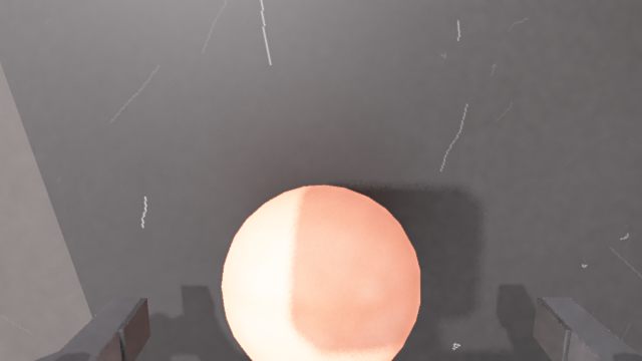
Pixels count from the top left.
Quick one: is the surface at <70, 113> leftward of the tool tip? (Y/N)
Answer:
Y
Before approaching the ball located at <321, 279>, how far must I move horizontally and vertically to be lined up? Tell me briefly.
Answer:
0.005 m left and 0.016 m up, roughly.
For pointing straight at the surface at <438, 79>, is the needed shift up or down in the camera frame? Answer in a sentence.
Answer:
I'd say up.
